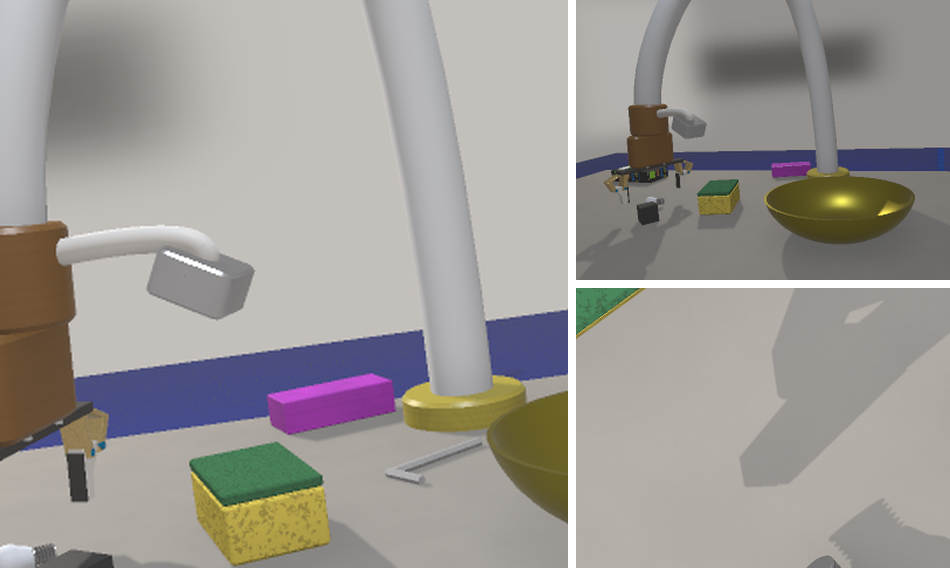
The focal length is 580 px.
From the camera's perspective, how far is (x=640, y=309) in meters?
0.145

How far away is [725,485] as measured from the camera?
16.3 centimetres

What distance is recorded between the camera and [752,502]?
16.4 cm

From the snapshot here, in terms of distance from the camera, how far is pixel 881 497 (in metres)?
0.158

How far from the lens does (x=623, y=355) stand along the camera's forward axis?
151 mm

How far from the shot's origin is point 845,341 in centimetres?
14.1

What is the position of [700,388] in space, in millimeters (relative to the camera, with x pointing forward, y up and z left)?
(152, 10, 15)

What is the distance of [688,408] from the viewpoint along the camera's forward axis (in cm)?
15.5

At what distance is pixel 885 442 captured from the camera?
0.496ft

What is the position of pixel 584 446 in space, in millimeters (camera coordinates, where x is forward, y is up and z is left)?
(163, -5, 46)

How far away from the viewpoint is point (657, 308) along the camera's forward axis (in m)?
0.144
